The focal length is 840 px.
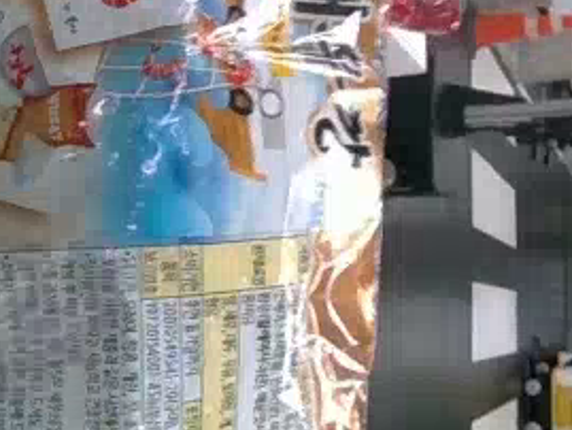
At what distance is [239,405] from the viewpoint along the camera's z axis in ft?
0.569

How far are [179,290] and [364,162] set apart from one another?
0.054 m

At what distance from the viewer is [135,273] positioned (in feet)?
0.537

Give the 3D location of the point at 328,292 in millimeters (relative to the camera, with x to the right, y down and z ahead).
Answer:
(9, 17, 187)

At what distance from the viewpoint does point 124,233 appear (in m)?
0.163

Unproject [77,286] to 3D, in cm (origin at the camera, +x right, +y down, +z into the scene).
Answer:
(-4.0, 1.4, 16.3)

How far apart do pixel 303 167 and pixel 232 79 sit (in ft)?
0.078

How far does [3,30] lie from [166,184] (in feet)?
0.150

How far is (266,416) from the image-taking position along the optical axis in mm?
178

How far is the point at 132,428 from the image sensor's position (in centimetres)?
16.5

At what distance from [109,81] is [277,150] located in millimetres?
36

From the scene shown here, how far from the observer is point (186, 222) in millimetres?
166

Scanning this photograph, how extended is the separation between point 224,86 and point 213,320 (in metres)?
0.047

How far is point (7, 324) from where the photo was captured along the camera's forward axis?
162mm

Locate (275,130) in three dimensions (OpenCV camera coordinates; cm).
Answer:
(-0.2, -1.7, 17.2)

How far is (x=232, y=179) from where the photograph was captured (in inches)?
6.64

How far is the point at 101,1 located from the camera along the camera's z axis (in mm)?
167
